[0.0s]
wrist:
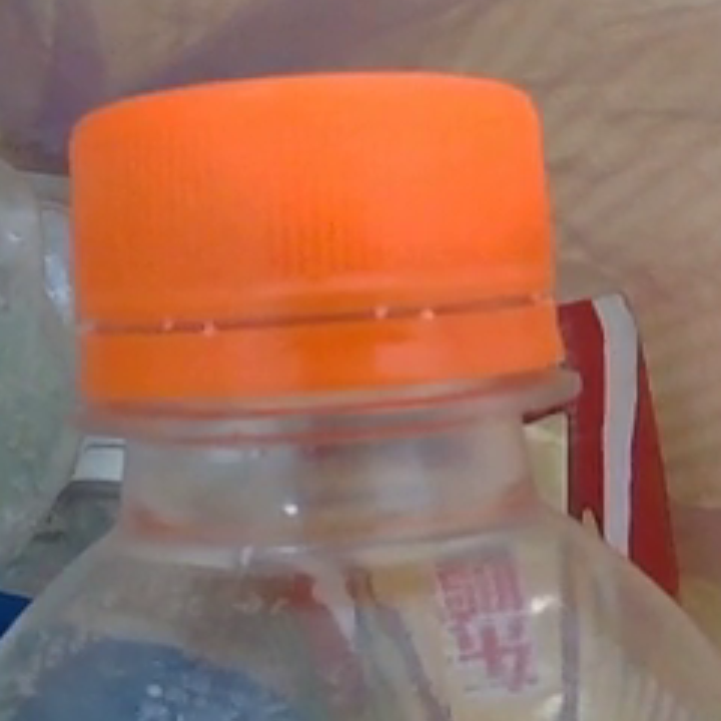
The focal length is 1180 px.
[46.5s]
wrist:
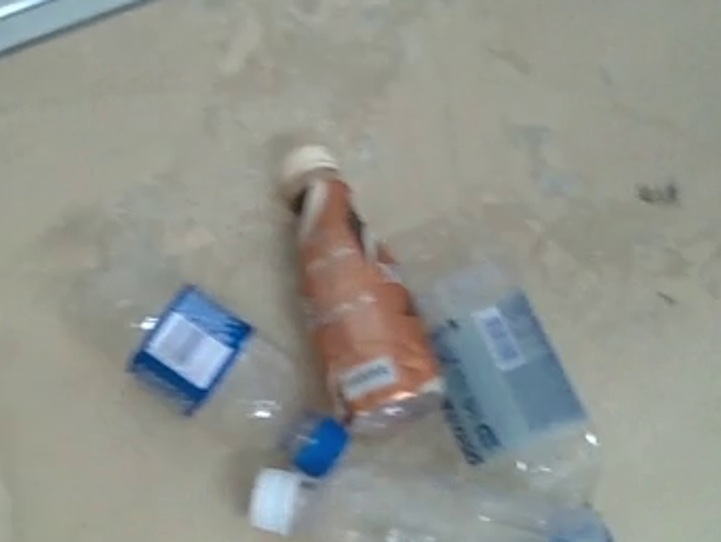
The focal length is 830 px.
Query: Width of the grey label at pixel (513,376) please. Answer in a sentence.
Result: The real width of the grey label at pixel (513,376) is roughly 2.3in.
